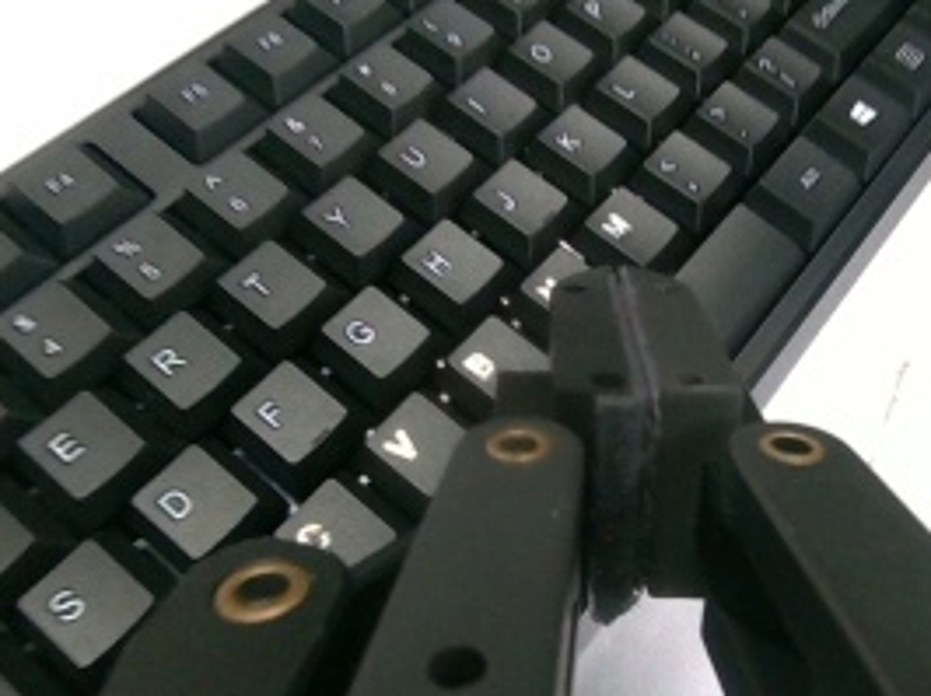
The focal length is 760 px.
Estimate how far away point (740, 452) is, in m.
0.077
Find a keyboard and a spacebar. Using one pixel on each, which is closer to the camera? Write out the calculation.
Keyboard: pixel (166, 358), depth ≈ 12.0 cm
Spacebar: pixel (743, 267), depth ≈ 14.1 cm
Depths: 12.0 < 14.1
Closer to the camera: keyboard
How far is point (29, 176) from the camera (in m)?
0.132
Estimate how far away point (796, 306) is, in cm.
14.5
